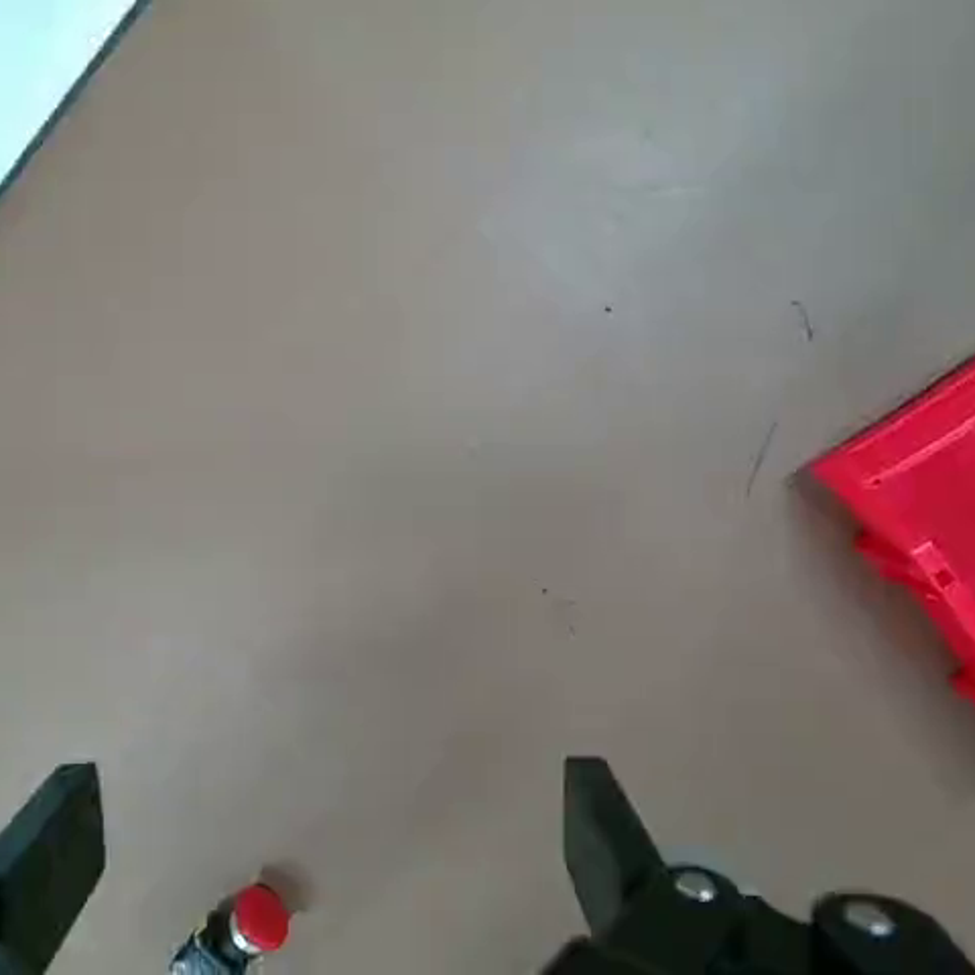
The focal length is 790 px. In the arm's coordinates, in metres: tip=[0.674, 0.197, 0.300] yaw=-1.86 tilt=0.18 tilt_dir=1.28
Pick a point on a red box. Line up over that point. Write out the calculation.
Red box: at (933, 482)
Going straight down, the gripper lands at: (464, 529)
Error right in the image: about 0.228 m
Error up in the image: about 0.029 m
Image right, in the arm's axes = (cos(yaw), sin(yaw)) = (cos(-1.86), sin(-1.86)) = (-0.285, -0.958)
Image up, in the arm's axes = (-sin(yaw), cos(yaw)) = (0.958, -0.285)
Move = error right * image right + error up * image up = 0.228 * (-0.285, -0.958) + 0.029 * (0.958, -0.285) = (-0.037, -0.227) m
New position = tip + move = (0.674, 0.197) + (-0.037, -0.227) = (0.637, -0.030) m
Distance to move = sqrt((-0.037)^2 + (-0.227)^2) = 0.230 m
Lined up to begin with (within 0.02 m)? 0.230 >= 0.02, so no
